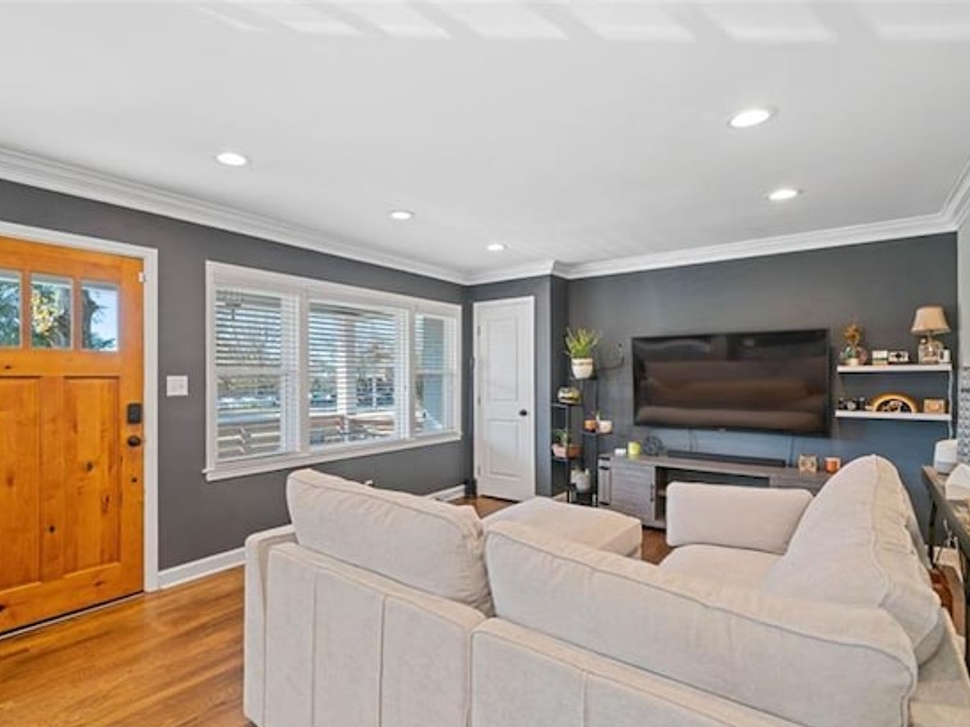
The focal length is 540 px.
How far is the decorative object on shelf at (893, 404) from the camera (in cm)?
387.3
